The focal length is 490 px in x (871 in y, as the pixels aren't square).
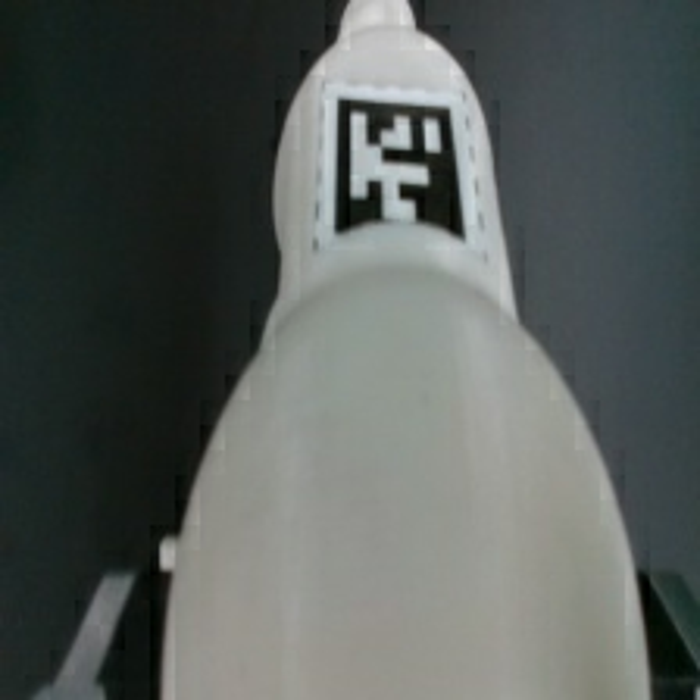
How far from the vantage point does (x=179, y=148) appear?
0.212 meters

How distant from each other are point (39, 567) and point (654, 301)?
28.5 centimetres

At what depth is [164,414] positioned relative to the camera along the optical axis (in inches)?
8.18

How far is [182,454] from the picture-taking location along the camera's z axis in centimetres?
20.8

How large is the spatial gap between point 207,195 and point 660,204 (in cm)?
21.8

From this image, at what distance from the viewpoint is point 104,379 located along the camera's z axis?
20.5 centimetres

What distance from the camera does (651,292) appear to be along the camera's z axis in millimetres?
244

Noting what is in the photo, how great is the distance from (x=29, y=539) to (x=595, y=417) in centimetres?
25.0

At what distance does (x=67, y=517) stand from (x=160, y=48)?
11.6cm

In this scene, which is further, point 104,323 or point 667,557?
point 667,557

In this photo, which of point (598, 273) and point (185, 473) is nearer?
point (185, 473)

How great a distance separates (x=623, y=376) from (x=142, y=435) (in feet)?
0.728

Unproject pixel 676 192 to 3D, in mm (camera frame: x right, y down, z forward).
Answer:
(161, -43, 248)

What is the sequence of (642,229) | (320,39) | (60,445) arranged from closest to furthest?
(60,445) < (320,39) < (642,229)

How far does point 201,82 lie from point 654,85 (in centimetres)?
21.9

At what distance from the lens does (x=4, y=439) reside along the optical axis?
0.652 ft

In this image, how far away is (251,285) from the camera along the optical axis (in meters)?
0.215

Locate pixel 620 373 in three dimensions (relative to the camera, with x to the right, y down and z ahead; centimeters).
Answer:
(12.9, 0.8, 24.0)

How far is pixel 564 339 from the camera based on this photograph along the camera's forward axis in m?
0.236

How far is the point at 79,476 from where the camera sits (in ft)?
0.664

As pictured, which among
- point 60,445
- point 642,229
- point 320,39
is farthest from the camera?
point 642,229

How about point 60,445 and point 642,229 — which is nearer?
point 60,445

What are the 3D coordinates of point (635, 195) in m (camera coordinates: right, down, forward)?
(0.138, -0.041, 0.244)
